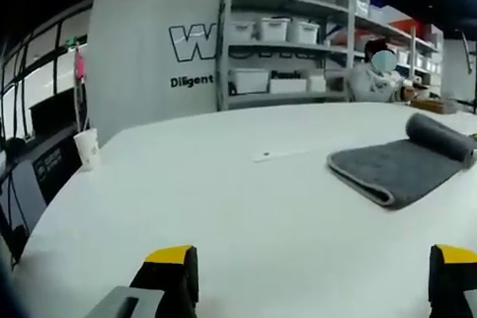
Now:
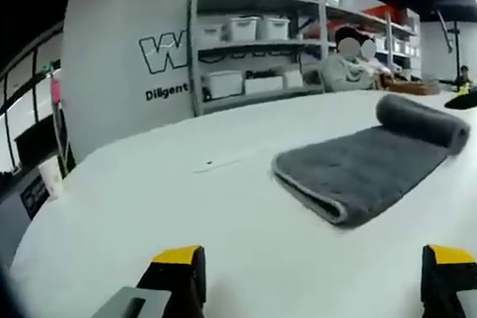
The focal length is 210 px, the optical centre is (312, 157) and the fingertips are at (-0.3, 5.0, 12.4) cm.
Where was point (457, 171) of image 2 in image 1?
[467, 183]
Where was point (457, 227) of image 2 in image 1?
[464, 231]
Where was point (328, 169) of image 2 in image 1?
[373, 168]
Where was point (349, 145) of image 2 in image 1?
[386, 152]
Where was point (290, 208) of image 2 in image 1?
[344, 195]
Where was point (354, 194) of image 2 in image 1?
[396, 187]
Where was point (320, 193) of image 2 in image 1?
[372, 184]
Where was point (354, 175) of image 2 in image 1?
[393, 175]
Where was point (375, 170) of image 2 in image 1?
[408, 173]
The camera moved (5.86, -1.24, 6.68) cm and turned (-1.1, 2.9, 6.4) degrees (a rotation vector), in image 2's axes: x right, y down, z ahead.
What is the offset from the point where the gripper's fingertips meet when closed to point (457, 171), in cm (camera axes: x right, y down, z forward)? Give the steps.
Match in image 1: (467, 183)
Lens distortion: too large to triangulate
Depth by eye: about 23.6 cm
Right of the camera: about 19.8 cm
Down from the camera: about 1.9 cm
Offset = (right, down, depth) - fingertips = (19.8, 1.9, 23.6) - (-0.3, 5.0, 12.4) = (20.1, -3.1, 11.2) cm
Between the fingers? no
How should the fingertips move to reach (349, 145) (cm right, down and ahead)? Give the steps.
Match in image 1: (386, 152)
Lens distortion: too large to triangulate
Depth by eye: about 31.4 cm
Right of the camera = (x - centre x) * depth / focal length = (349 - 312) * 31.4 / 210 = 5.5 cm
Down from the camera = (y - centre y) * depth / focal length = (145 - 157) * 31.4 / 210 = -1.8 cm
Offset = (right, down, depth) - fingertips = (5.5, -1.8, 31.4) - (-0.3, 5.0, 12.4) = (5.8, -6.8, 19.0) cm
Between the fingers? no
